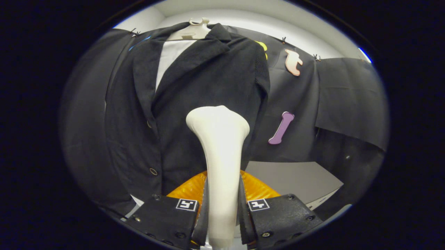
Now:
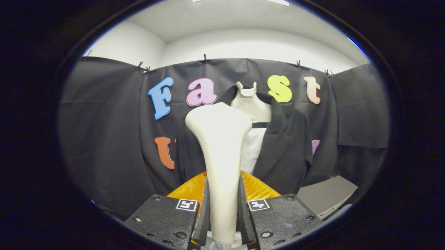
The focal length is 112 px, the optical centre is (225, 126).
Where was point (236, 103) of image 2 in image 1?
[182, 30]
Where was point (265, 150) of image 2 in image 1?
[183, 53]
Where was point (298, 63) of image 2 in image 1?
[283, 39]
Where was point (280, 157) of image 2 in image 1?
[201, 62]
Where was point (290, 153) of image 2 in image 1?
[218, 63]
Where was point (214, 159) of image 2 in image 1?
moved
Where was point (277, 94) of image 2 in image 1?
hidden
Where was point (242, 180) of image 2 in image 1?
on the gripper
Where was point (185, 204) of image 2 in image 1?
on the gripper
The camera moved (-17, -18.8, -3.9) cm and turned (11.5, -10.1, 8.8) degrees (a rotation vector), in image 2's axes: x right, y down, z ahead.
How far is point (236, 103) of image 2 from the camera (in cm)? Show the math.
Same point in image 1: (182, 30)
Lens distortion: too large to triangulate
Depth by eye ~ 30.7 cm
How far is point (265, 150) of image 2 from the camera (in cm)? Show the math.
Same point in image 1: (183, 53)
Lens distortion: too large to triangulate
Depth by eye ~ 25.1 cm
